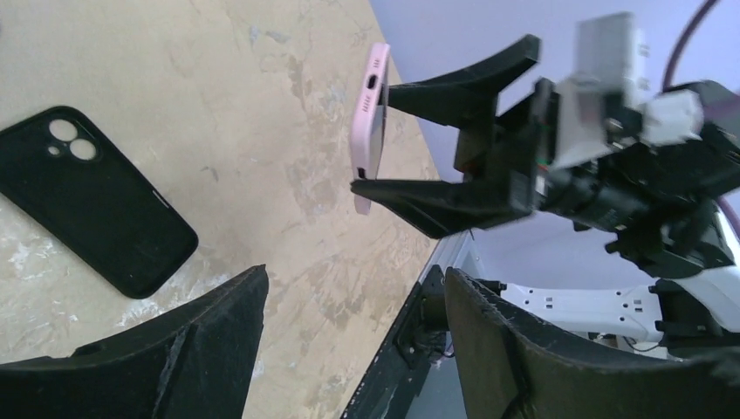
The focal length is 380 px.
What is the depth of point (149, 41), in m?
0.348
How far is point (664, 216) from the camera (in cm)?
25.9
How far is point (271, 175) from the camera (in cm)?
44.2
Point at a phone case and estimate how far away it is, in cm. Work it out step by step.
Position in the image: (93, 201)
Edge pixels: (54, 235), (129, 160)
Size in the image = sqrt((129 - 54)**2 + (235 - 160)**2) = 106 px
Actual size ~ 7.9 cm
Depth = focal length * actual size / size in the image = 380 * 7.9 / 106 = 28.3 cm
